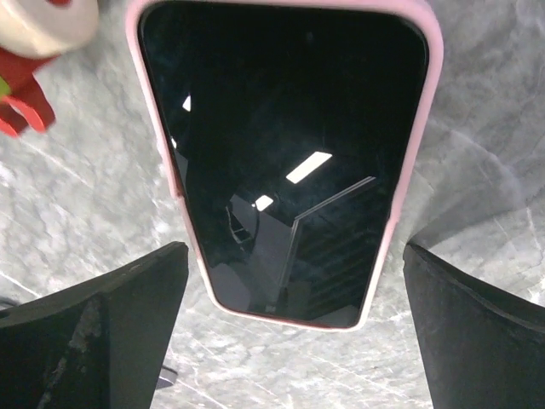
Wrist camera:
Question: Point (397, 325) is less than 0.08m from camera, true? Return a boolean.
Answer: False

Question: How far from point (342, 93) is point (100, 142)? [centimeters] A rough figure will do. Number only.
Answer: 9

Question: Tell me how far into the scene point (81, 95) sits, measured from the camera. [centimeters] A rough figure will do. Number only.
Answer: 12

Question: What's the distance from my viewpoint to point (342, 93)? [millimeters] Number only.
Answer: 94

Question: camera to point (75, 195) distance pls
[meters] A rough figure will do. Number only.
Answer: 0.16

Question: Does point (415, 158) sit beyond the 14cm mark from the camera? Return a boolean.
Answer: False

